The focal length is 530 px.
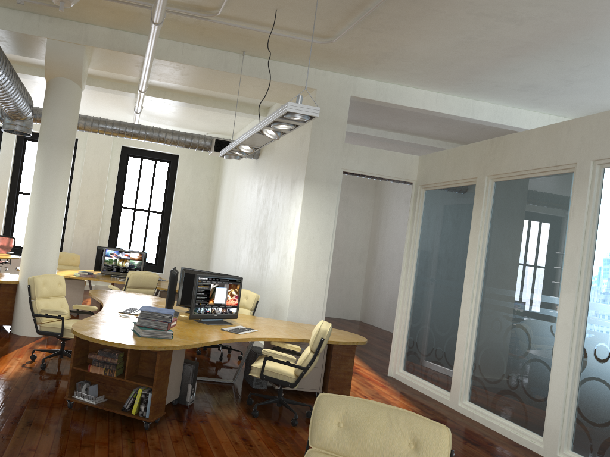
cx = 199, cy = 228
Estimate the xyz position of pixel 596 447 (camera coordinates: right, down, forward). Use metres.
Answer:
(3.59, 1.99, 4.78)

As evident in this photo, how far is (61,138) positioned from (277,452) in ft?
17.0

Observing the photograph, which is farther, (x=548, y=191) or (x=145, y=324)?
(x=548, y=191)

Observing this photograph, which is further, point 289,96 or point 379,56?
point 289,96

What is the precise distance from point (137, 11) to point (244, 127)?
5.93 metres

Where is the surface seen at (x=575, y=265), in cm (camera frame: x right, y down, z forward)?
(367, 36, 516)

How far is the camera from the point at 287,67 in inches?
307

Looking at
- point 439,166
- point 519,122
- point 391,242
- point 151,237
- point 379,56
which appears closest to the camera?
point 379,56

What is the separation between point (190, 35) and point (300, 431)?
5203 millimetres

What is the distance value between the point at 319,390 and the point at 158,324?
103 inches

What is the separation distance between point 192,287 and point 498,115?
18.6 ft

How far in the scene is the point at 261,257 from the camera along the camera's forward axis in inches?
373

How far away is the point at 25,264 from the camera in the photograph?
750 cm

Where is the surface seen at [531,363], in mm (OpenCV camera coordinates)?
(3528, 1433, 5611)

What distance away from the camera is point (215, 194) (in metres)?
14.7

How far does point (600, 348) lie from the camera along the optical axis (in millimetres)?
4863

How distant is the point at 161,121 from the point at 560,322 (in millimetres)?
9582

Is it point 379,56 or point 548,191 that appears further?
point 379,56

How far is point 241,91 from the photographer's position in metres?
8.49

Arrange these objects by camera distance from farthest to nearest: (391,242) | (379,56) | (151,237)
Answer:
(151,237)
(391,242)
(379,56)

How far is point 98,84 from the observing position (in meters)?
9.98

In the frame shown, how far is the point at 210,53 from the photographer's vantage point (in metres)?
7.60

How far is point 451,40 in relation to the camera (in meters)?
6.32
